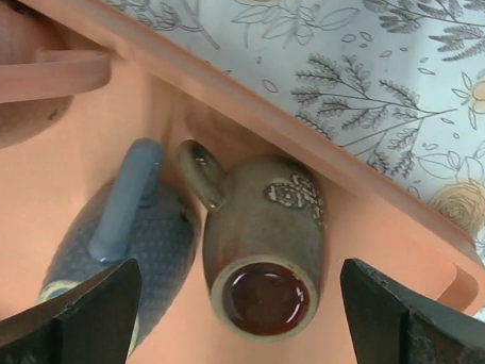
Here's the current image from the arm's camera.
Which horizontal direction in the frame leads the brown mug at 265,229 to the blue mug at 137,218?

left

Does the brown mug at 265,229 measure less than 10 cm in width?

yes

